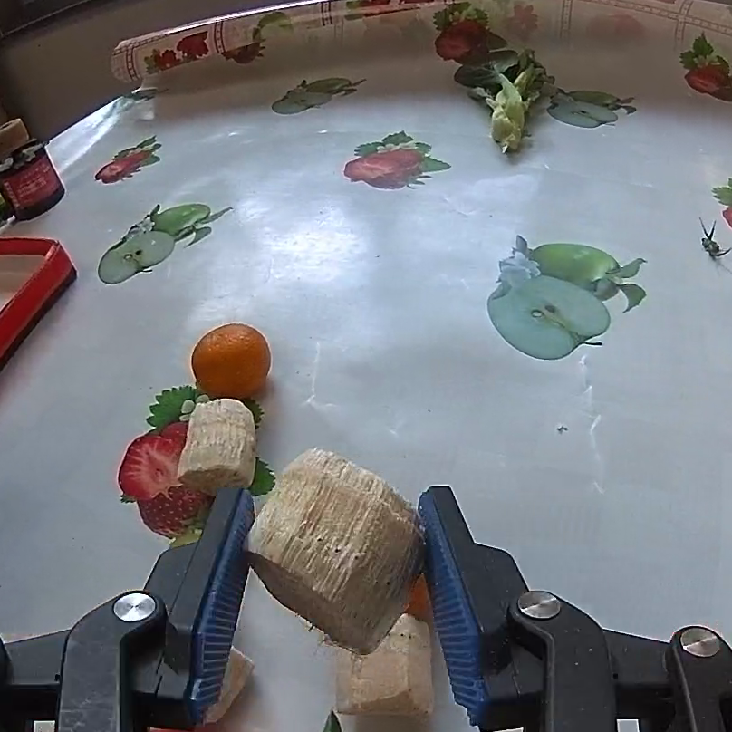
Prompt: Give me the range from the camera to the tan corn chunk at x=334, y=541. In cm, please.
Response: 10.0 centimetres from the camera.

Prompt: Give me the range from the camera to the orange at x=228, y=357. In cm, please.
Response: 23.6 centimetres from the camera.

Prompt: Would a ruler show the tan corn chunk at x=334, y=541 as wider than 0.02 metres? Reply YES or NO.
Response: YES

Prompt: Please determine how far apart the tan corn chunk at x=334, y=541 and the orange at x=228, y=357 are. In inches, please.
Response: About 5.8 inches apart.

